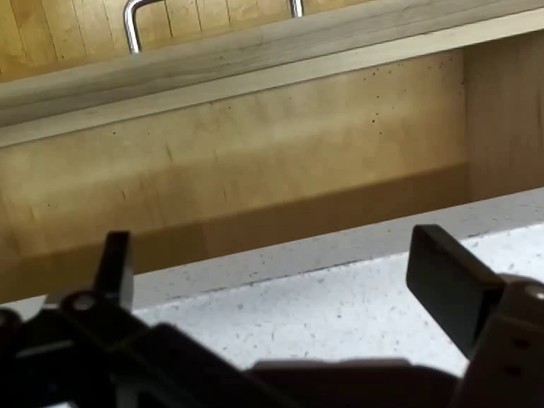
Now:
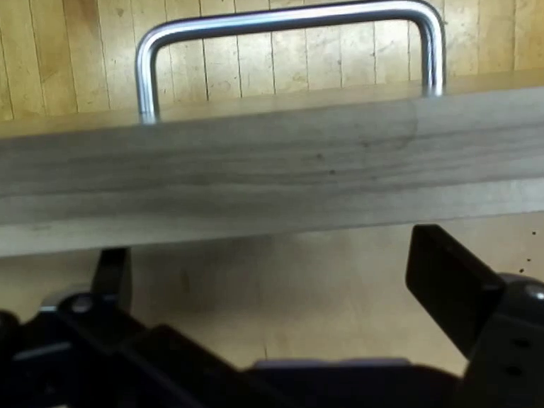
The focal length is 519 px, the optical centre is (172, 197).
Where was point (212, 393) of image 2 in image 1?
on the gripper
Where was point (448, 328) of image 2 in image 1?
on the gripper
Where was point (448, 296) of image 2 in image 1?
on the gripper
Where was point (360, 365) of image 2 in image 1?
on the gripper
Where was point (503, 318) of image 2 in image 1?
on the gripper
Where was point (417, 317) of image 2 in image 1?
[312, 134]
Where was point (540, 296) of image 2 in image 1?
on the gripper
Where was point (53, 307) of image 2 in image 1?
on the gripper
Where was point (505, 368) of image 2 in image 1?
on the gripper
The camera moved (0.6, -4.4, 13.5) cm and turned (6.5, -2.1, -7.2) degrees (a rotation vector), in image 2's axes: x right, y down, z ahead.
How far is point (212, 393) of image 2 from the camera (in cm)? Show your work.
Match in image 1: it moves with the camera, so can't triangulate
Depth by eye ≈ 8.3 cm
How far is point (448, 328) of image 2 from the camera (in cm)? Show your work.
Match in image 1: it moves with the camera, so can't triangulate
Depth by eye ≈ 14.0 cm
